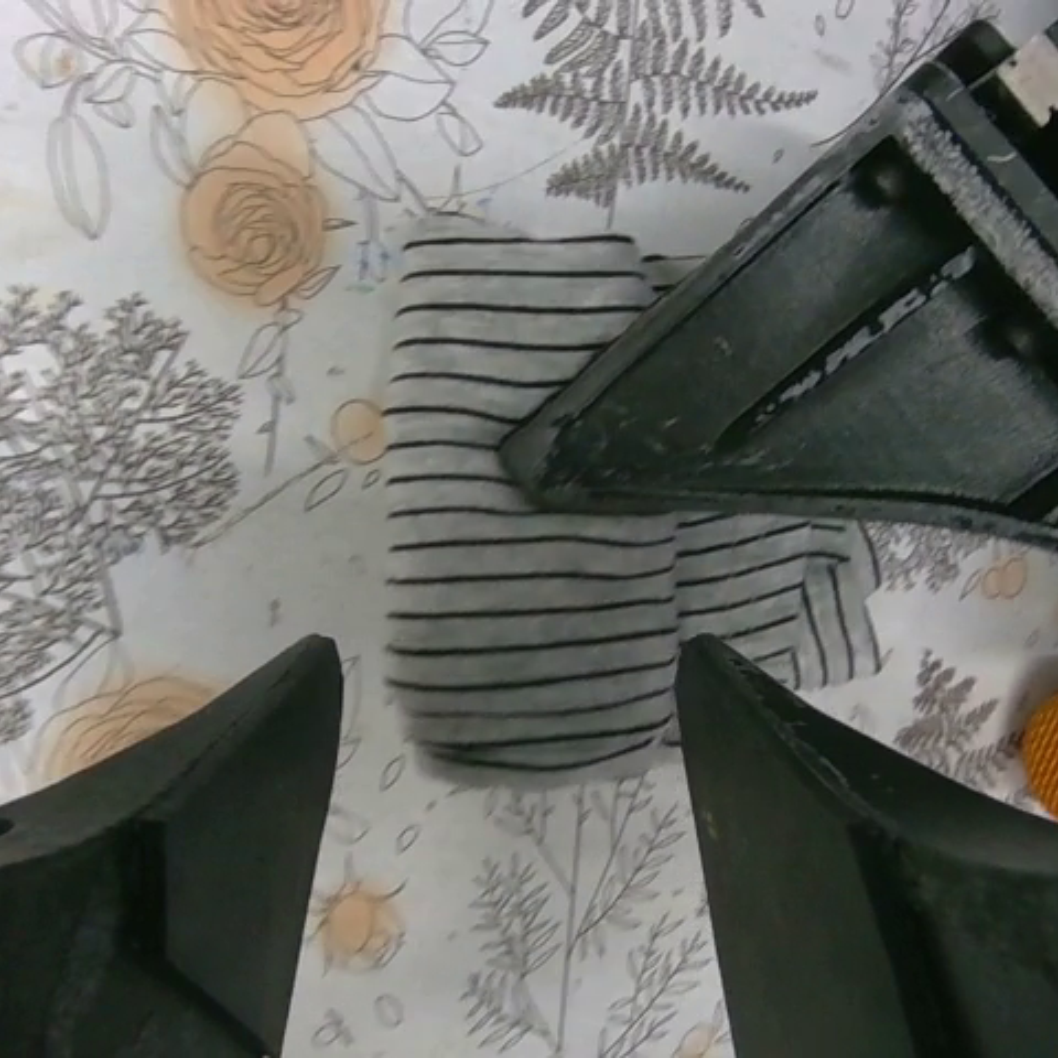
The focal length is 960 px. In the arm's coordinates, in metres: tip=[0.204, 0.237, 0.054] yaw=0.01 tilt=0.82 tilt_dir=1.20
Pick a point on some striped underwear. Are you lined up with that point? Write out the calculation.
Striped underwear: pixel (552, 605)
Where the gripper would land if lowered vertically: (434, 611)
Error right in the image ≈ 0.021 m
Error up in the image ≈ 0.002 m
Image right, in the arm's axes = (cos(yaw), sin(yaw)) = (cos(0.01), sin(0.01)) = (1.000, 0.010)
Image up, in the arm's axes = (-sin(yaw), cos(yaw)) = (-0.010, 1.000)
Move = error right × image right + error up × image up = 0.021 × (1.000, 0.010) + 0.002 × (-0.010, 1.000) = (0.021, 0.002) m
New position = tip + move = (0.204, 0.237) + (0.021, 0.002) = (0.225, 0.239) m
Length of the move = √(0.021² + 0.002²) = 0.021 m
Lined up (within 0.02 m)? 0.021 ≥ 0.02, so no
